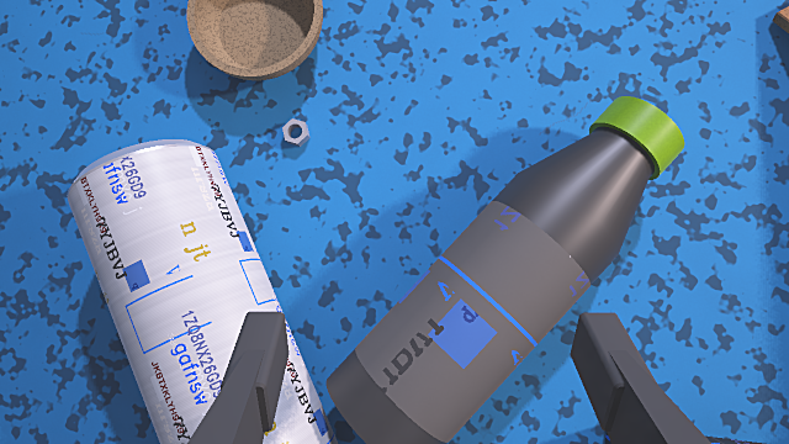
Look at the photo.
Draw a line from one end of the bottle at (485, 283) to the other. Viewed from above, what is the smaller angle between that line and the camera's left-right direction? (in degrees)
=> 47 deg
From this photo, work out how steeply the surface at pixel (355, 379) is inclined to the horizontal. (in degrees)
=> 45 deg
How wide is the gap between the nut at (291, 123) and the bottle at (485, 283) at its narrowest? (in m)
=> 0.08 metres
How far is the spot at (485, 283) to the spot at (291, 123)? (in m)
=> 0.11 metres
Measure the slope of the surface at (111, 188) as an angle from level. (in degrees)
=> 1 deg
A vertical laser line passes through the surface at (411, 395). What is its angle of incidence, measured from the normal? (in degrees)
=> 0 deg
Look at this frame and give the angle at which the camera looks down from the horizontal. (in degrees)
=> 83 deg
